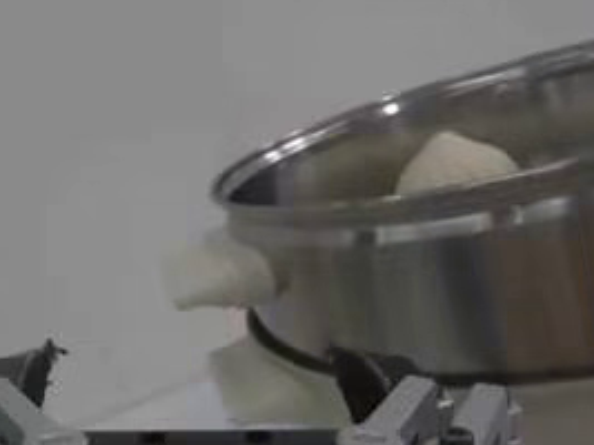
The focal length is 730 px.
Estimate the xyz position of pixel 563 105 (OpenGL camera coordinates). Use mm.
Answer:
(158, 72, -480)

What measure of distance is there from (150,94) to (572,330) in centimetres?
45.1

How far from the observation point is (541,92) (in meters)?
0.483

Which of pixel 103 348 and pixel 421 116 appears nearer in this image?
pixel 421 116

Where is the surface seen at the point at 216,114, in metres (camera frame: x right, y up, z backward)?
(-0.075, 0.099, -0.669)

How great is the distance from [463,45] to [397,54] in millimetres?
76

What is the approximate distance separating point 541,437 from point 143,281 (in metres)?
0.440

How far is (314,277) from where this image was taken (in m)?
0.315

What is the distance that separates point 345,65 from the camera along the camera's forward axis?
2.341ft

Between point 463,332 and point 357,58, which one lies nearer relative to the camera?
point 463,332

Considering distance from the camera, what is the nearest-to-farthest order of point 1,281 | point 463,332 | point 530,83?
point 463,332 < point 530,83 < point 1,281

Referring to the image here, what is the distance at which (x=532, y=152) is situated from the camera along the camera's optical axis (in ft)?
1.607

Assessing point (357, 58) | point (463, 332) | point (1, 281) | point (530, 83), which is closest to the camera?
point (463, 332)

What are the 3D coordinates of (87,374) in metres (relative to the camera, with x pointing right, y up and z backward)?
(-0.194, -0.142, -0.662)

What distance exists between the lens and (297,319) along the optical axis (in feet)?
1.097

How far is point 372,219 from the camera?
0.949ft

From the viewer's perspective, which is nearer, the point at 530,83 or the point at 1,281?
the point at 530,83

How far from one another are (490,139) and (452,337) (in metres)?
0.230

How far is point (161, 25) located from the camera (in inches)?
24.92

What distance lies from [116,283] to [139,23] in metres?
0.235

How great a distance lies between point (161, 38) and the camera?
635mm

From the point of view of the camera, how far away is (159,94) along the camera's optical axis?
0.643 m

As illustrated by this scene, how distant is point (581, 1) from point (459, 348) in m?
0.632
